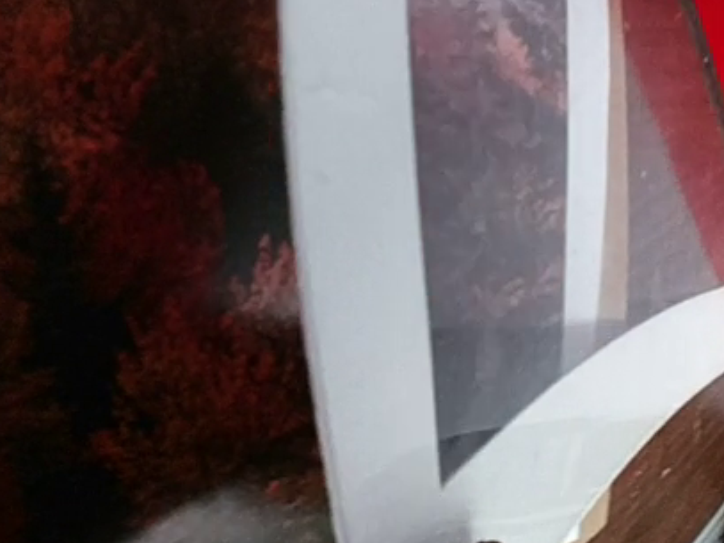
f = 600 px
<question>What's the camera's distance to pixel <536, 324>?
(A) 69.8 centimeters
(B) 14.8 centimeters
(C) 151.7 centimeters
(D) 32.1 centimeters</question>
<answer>(B) 14.8 centimeters</answer>
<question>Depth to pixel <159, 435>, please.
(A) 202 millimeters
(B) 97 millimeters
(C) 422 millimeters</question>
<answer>(B) 97 millimeters</answer>
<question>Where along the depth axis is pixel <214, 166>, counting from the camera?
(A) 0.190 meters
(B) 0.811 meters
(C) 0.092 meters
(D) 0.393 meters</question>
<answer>(C) 0.092 meters</answer>
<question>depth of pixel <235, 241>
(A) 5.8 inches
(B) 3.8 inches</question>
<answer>(B) 3.8 inches</answer>
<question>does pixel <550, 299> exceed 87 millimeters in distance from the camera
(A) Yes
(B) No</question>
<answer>(A) Yes</answer>
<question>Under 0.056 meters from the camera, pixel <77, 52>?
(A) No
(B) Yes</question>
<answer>(A) No</answer>
